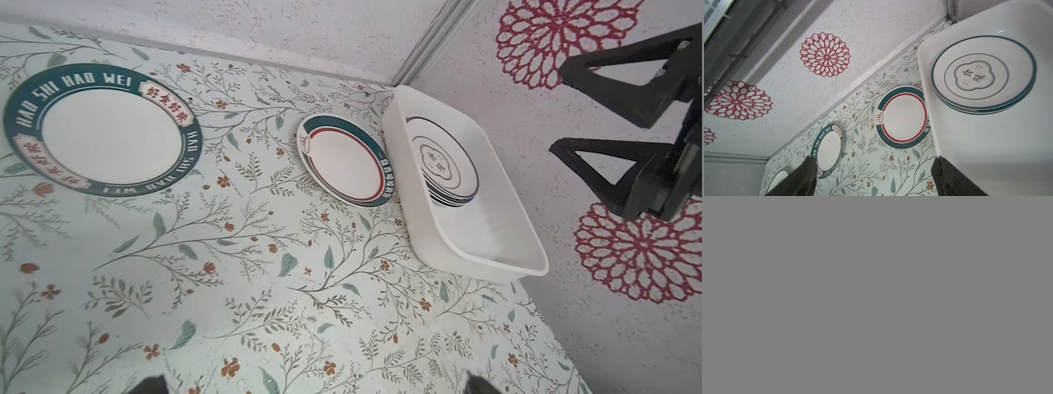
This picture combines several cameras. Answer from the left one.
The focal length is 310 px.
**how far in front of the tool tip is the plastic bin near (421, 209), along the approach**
35.8 centimeters

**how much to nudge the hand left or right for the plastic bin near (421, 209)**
right: 15.3 centimeters

